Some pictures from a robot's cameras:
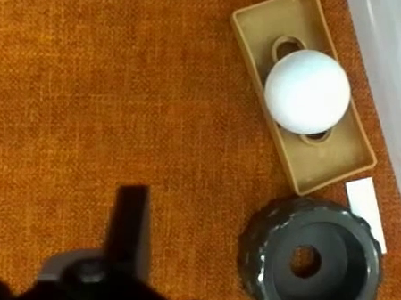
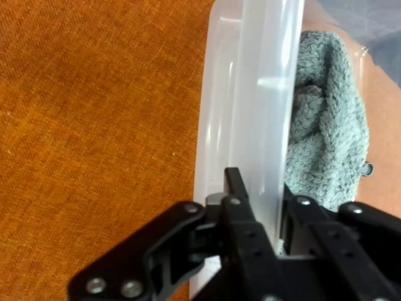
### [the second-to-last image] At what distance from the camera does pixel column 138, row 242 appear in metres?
0.130 m

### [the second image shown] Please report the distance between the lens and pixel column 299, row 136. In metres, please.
0.235 m

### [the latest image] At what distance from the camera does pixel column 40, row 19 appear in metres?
0.212 m

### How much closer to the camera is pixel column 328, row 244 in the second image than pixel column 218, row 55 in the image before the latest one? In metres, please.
0.211 m

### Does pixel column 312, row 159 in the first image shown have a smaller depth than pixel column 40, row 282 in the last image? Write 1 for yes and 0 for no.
0

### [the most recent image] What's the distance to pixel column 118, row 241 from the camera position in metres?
0.248 m

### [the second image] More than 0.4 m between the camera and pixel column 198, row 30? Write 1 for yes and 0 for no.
0

